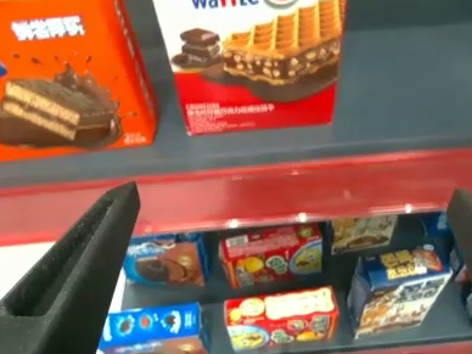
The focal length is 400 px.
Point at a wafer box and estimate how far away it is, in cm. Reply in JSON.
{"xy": [256, 54], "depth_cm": 21.5}
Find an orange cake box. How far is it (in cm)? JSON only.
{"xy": [5, 83], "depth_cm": 21.3}
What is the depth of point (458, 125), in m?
0.261
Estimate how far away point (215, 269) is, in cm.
64.2
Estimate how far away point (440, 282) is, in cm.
48.5
